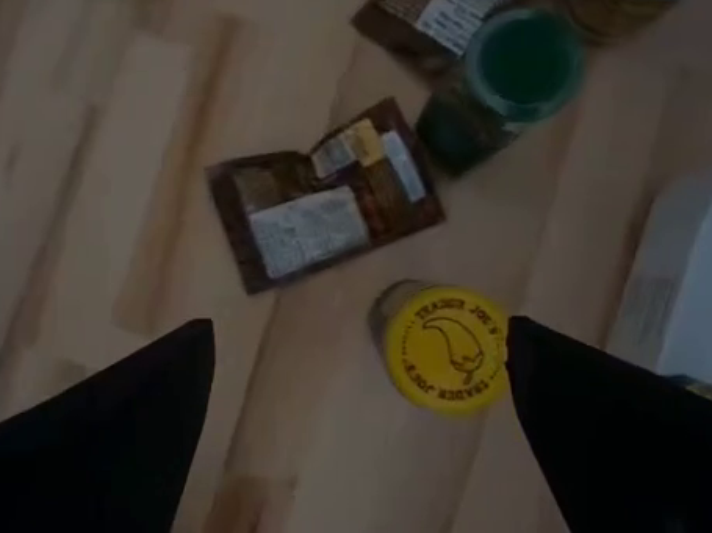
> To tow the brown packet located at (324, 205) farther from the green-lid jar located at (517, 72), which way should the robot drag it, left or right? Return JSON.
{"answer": "left"}
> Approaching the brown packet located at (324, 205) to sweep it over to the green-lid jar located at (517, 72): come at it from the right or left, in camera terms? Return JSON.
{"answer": "left"}
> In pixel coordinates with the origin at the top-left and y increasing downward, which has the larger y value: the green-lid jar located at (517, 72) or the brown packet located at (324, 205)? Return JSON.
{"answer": "the brown packet"}
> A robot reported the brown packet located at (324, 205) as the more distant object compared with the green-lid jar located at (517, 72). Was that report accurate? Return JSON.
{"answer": "yes"}
